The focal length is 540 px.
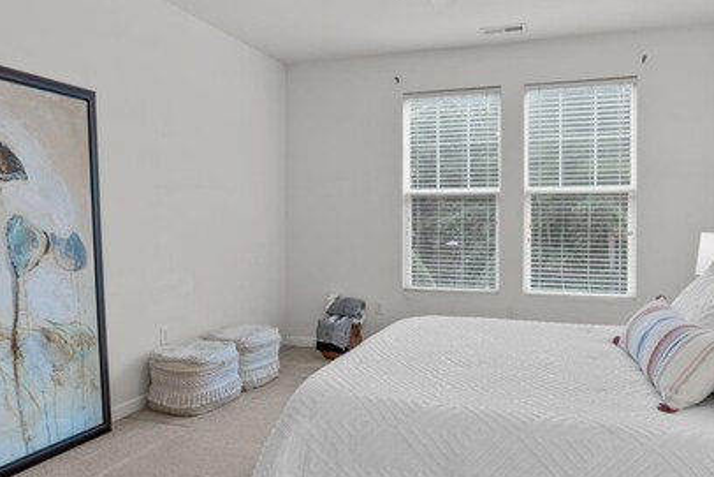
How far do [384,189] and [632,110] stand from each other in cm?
214

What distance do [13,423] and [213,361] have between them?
107 cm

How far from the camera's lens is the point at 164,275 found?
3.79 metres

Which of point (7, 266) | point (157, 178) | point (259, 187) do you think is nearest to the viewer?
point (7, 266)

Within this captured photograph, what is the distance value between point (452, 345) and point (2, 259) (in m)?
2.15

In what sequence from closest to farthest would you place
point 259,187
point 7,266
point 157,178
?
point 7,266 < point 157,178 < point 259,187

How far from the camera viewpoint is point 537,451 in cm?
148

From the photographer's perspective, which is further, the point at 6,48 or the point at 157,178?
the point at 157,178

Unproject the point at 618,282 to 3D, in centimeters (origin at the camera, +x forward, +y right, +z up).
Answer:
(414, 208, -35)

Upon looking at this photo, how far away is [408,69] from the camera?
468 cm

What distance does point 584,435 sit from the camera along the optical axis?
57.5 inches

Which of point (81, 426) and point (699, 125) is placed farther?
point (699, 125)

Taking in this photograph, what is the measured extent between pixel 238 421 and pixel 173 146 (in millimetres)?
1875

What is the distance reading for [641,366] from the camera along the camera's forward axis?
1.97m

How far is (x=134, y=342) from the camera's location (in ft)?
11.7

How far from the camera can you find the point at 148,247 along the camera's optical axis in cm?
366

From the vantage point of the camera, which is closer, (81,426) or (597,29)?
(81,426)

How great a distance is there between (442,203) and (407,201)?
32 centimetres

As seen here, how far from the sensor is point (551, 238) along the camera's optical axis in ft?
14.2

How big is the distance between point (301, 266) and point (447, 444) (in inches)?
145

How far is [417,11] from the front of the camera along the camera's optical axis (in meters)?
3.70

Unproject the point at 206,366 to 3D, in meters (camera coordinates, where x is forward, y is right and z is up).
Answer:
(3.50, -0.92, -0.80)

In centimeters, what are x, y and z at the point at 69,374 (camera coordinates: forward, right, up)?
(306, -151, -72)
